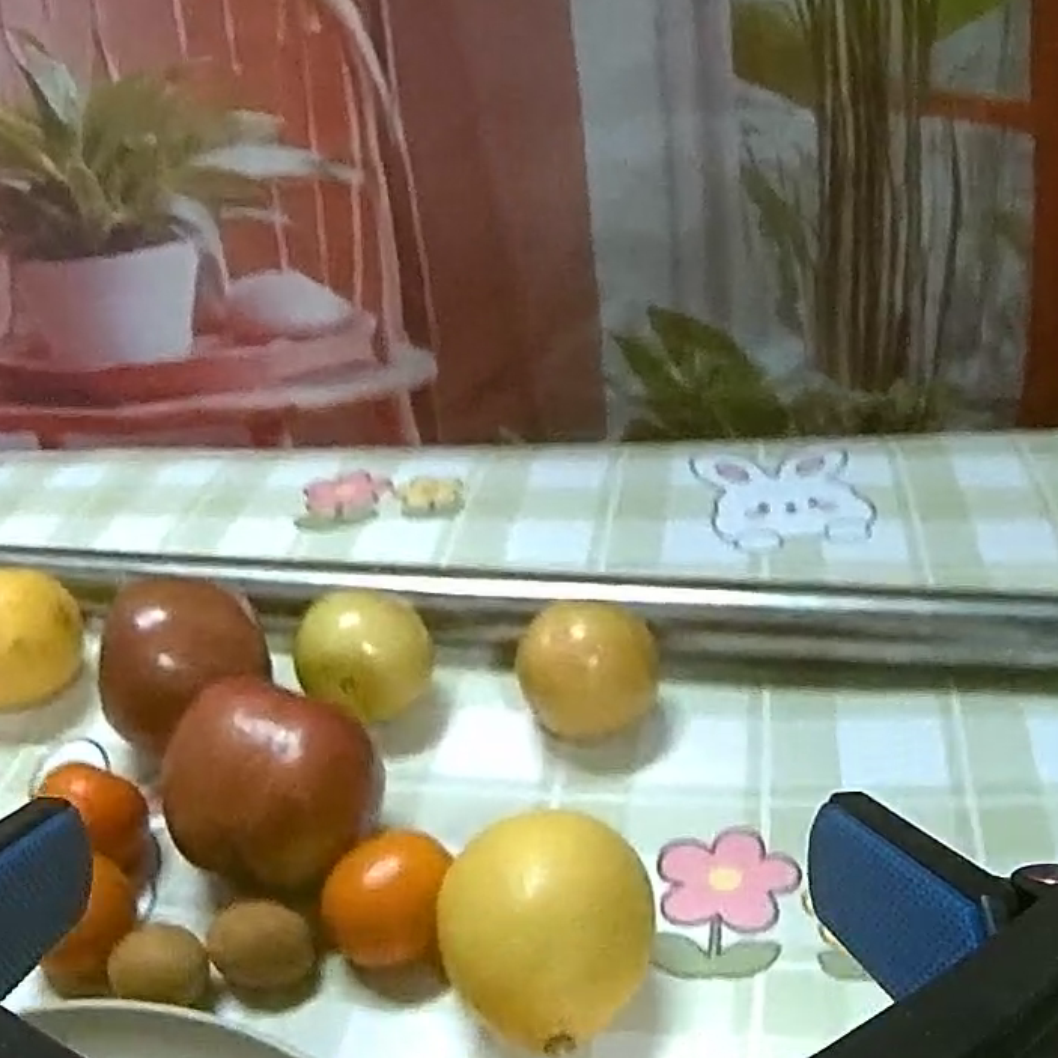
[INFO] estimated width of the bigger yellow fruit at column 547, row 905: 2 inches
[INFO] camera depth of the orange fruit at column 380, row 891: 11 inches
